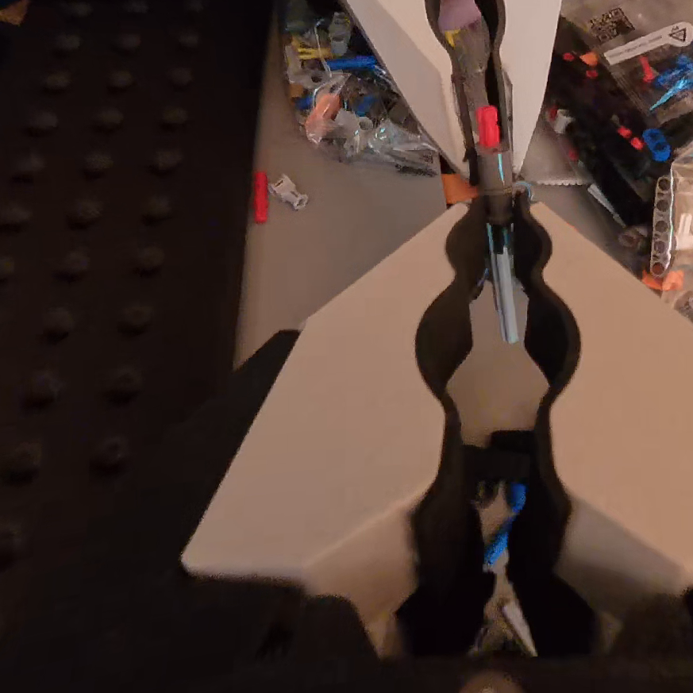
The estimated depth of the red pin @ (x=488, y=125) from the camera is 14 cm.
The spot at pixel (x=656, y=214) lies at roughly 22 cm from the camera.
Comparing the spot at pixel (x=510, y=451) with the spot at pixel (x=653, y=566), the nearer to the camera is the spot at pixel (x=653, y=566).
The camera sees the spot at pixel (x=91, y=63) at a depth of 28 cm.
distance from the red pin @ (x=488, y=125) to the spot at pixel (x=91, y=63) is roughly 20 cm
